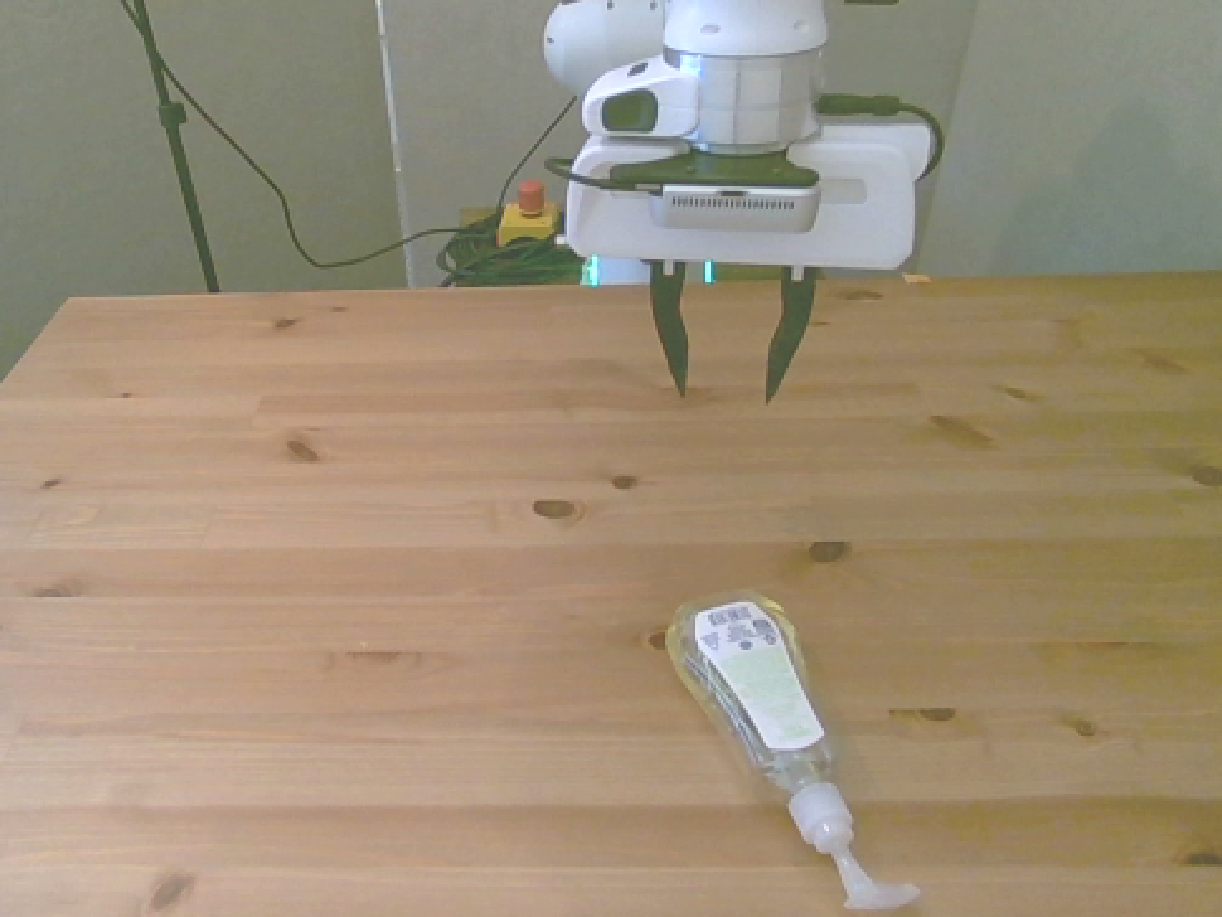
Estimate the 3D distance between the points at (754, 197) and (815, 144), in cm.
4.3
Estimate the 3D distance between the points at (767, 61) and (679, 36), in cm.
5.0
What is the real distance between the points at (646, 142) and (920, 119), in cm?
14.8
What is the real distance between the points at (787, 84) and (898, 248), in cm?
11.9
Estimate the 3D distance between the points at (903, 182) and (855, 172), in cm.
2.6
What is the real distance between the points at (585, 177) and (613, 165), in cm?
1.7
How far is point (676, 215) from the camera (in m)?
0.585
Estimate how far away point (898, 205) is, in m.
0.553
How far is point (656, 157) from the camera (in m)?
0.565
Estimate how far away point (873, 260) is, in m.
0.572
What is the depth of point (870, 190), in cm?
55.3
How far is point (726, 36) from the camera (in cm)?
51.0
